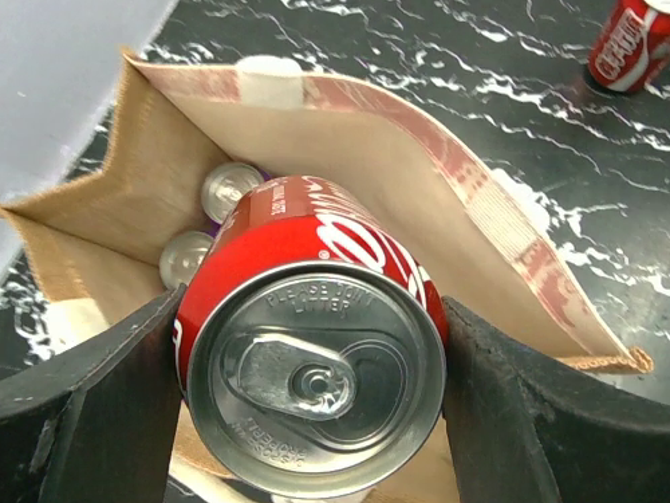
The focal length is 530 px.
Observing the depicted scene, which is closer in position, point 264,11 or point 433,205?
point 433,205

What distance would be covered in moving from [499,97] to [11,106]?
49.3cm

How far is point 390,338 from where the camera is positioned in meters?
0.109

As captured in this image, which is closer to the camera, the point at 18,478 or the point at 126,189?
the point at 18,478

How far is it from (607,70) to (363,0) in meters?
0.264

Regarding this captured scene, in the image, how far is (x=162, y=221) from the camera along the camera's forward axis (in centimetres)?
39.6

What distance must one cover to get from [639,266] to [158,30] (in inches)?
22.66

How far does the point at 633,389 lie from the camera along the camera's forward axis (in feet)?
1.488

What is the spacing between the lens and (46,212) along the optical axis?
0.304 meters

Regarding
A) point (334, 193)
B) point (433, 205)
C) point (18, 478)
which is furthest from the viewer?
point (433, 205)

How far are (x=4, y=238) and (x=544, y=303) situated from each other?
572mm

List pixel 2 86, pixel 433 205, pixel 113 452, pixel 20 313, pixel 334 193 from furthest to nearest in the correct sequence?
1. pixel 20 313
2. pixel 2 86
3. pixel 433 205
4. pixel 334 193
5. pixel 113 452

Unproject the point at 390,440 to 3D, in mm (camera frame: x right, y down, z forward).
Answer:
(12, 40, 113)

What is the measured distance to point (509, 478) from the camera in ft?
0.308

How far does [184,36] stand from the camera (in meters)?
0.608

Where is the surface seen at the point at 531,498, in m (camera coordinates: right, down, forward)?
(0.031, 0.039, 0.084)

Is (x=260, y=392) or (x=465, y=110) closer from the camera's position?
(x=260, y=392)

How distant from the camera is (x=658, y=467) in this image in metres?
0.053

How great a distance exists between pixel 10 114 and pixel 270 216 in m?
0.520

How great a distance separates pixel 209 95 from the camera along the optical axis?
1.017 ft

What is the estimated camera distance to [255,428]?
0.110 metres

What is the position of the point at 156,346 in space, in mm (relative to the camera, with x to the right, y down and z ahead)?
(-40, 21, 115)
